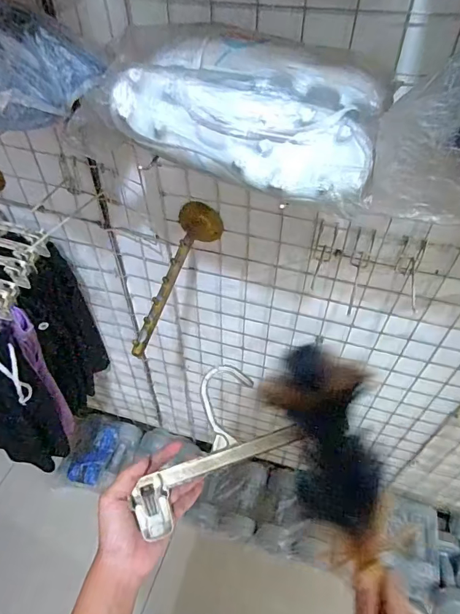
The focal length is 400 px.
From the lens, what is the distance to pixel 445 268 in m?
0.574

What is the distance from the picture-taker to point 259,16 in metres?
0.411

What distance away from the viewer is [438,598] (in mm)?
1016

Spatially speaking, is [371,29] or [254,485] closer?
[371,29]

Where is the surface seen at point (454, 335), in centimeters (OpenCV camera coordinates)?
(37.1, 4.7, 66.1)

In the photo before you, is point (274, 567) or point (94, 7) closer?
point (94, 7)

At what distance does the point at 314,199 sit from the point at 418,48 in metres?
0.207

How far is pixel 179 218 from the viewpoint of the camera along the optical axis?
65.8 cm

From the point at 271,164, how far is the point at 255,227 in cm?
28.9

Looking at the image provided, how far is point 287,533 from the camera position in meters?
1.145

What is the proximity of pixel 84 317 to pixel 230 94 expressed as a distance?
674 millimetres

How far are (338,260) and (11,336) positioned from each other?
572 mm

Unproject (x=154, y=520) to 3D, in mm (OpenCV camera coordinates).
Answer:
(-76, 213, 400)

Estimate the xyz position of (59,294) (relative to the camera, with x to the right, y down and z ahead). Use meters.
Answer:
(-0.334, -0.025, 0.781)

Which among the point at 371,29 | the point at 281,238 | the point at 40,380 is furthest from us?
the point at 40,380

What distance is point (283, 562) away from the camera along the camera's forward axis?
112.9 centimetres

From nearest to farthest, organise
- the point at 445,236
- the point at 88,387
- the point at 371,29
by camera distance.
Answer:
the point at 371,29 → the point at 445,236 → the point at 88,387

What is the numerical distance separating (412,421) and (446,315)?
0.352m

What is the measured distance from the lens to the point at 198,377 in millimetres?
1033

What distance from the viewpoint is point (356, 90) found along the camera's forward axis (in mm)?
343

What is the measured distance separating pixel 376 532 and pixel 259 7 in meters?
1.181

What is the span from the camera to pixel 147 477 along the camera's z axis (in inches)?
16.11

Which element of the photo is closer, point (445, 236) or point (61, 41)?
point (61, 41)
